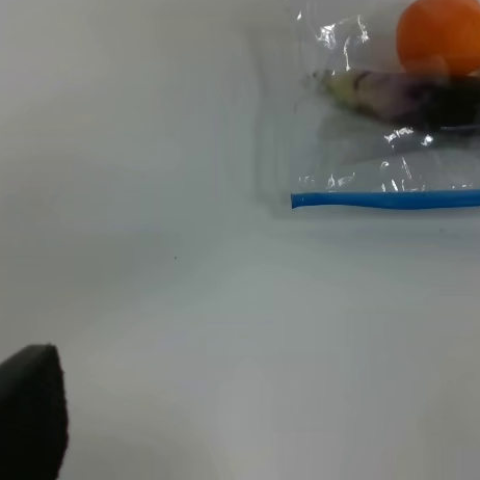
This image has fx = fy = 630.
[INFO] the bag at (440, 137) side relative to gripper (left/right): right
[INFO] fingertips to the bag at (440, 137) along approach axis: 38.3 cm
